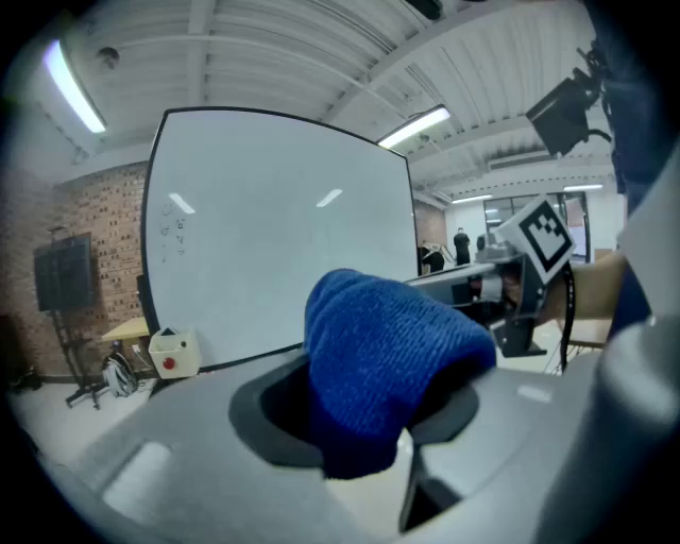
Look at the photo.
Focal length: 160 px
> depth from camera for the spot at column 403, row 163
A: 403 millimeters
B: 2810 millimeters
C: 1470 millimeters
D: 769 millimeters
D
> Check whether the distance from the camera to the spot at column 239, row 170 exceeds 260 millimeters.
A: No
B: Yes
B
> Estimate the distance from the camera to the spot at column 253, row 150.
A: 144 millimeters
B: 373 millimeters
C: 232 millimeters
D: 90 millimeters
B
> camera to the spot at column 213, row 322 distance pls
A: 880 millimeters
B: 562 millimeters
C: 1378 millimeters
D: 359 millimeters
D
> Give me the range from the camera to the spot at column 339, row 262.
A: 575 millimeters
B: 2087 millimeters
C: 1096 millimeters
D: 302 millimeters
A
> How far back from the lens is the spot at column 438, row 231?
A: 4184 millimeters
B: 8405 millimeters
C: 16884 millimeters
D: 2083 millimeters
A
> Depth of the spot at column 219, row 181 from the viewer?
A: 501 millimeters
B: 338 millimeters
B
